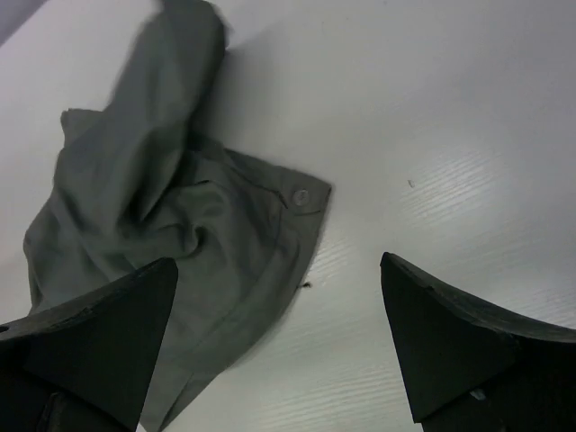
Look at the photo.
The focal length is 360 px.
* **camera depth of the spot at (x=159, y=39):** 29.7 centimetres
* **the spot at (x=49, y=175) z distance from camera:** 46.3 centimetres
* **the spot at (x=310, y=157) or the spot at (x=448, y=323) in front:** The spot at (x=448, y=323)
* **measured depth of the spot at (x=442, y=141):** 29.3 centimetres
